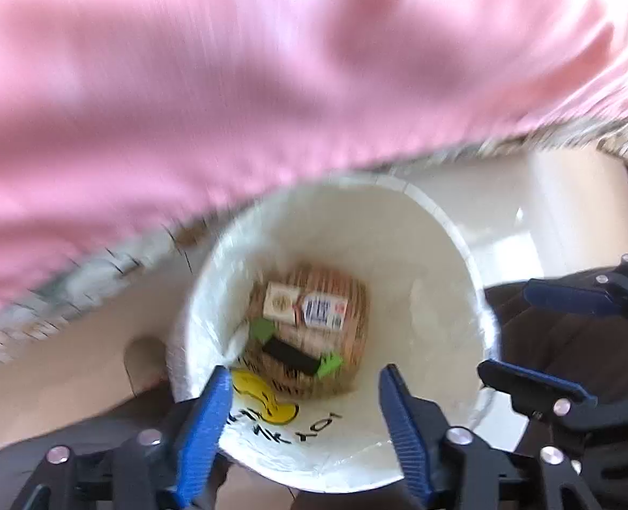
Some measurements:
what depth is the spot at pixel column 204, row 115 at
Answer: About 8.5 cm.
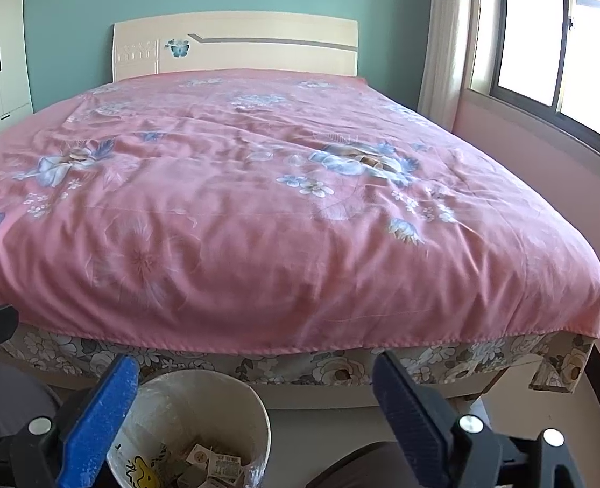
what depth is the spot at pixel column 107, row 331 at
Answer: About 37.7 cm.
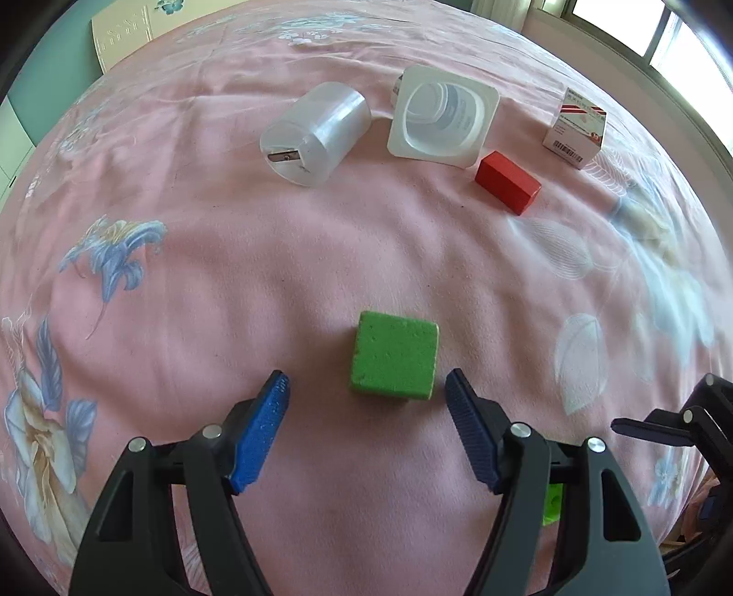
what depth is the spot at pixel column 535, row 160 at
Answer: About 18.0 cm.
